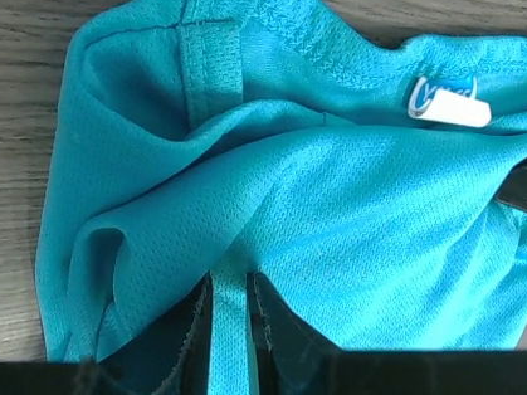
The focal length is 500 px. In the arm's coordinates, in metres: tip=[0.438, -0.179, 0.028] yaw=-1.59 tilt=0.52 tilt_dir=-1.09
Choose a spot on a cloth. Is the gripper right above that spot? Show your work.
Cloth: pixel (237, 137)
Where the gripper would land: (231, 277)
Gap right in the image ≈ 0.004 m
Gap up in the image ≈ 0.043 m
Image right, in the arm's axes = (cos(yaw), sin(yaw)) = (cos(-1.59), sin(-1.59)) = (-0.019, -1.000)
Image up, in the arm's axes = (-sin(yaw), cos(yaw)) = (1.000, -0.019)
Move = gap right × image right + gap up × image up = 0.004 × (-0.019, -1.000) + 0.043 × (1.000, -0.019) = (0.043, -0.005) m
Target = tip + move = (0.438, -0.179) + (0.043, -0.005) = (0.481, -0.184) m
Length of the move = √(0.043² + (-0.005)²) = 0.043 m
Lined up (within 0.02 m)? 0.043 ≥ 0.02, so no
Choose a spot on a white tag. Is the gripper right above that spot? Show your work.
White tag: pixel (449, 107)
Where the gripper would land: (231, 277)
Gap right in the image ≈ 0.076 m
Gap up in the image ≈ 0.040 m
Image right, in the arm's axes = (cos(yaw), sin(yaw)) = (cos(-1.59), sin(-1.59)) = (-0.019, -1.000)
Image up, in the arm's axes = (-sin(yaw), cos(yaw)) = (1.000, -0.019)
Move = gap right × image right + gap up × image up = 0.076 × (-0.019, -1.000) + 0.040 × (1.000, -0.019) = (0.039, -0.077) m
Target = tip + move = (0.438, -0.179) + (0.039, -0.077) = (0.477, -0.256) m
Length of the move = √(0.039² + (-0.077)²) = 0.086 m
Lined up (within 0.02 m)? 0.086 ≥ 0.02, so no
